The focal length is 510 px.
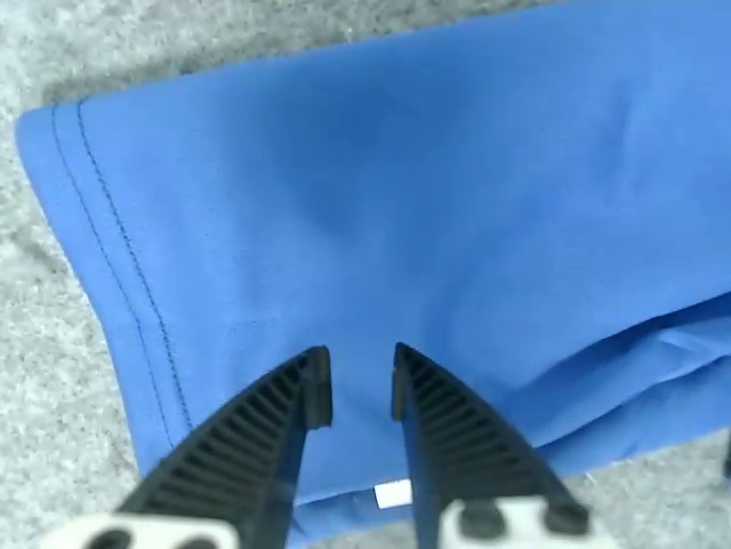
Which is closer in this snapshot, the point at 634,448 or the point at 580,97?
the point at 580,97

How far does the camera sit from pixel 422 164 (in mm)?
151

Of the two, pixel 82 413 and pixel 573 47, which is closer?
pixel 573 47

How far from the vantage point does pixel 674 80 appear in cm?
14.4

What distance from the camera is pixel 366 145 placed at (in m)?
0.15

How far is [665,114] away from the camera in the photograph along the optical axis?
0.15 m

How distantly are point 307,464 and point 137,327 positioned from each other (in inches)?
2.94

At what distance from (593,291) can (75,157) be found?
161 mm

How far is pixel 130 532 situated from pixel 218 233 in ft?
0.33

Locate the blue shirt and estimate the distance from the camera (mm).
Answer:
(458, 205), 154 mm

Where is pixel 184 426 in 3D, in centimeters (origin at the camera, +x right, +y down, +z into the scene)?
(-6.1, 5.1, 17.8)

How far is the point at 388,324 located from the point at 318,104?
0.07 metres

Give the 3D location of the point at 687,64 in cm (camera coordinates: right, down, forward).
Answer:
(9.0, -5.9, 14.3)

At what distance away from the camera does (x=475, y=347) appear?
0.17 meters

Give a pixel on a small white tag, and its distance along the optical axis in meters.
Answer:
(392,493), 0.187 meters

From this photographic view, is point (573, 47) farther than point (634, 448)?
No

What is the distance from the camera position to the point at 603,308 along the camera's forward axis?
0.542 feet

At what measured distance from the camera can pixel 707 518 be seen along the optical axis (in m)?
0.19

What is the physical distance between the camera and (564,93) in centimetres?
14.5
